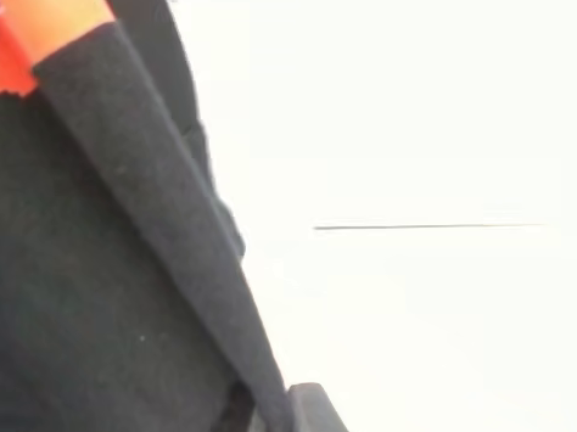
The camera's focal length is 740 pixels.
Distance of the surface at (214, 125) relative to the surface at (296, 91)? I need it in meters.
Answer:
roughly 0.057m
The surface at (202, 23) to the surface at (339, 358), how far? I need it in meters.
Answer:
roughly 0.229m
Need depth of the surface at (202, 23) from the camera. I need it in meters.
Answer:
roughly 0.439m
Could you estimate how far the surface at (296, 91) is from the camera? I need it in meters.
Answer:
roughly 0.469m
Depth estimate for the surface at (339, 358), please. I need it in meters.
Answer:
roughly 0.488m
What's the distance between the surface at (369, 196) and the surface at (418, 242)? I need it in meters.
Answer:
roughly 0.045m
